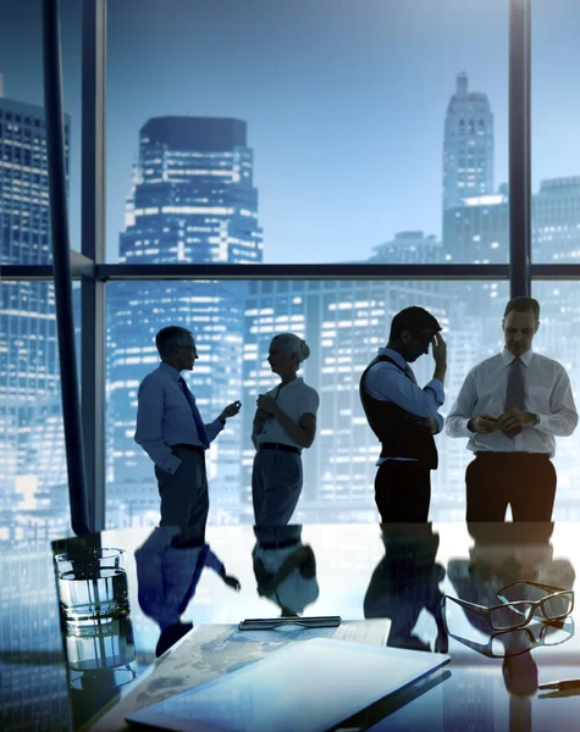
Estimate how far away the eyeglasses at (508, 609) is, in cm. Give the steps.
Endpoints: (461, 608), (572, 590)
Physical size: about 13.9 cm
Size in pixels = sqrt((572 - 461)^2 + (608 - 590)^2) = 112 px
Focal length: about 780 px
Depth = focal length * physical size / size in pixels = 780 * 13.9 / 112 = 96.8 cm
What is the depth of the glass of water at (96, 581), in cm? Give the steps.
Endpoints: (93, 550), (101, 621)
Physical size: about 9.0 cm
Size in pixels = sqrt((101 - 93)^2 + (621 - 550)^2) = 71 px
Depth = focal length * physical size / size in pixels = 780 * 9.0 / 71 = 98.9 cm
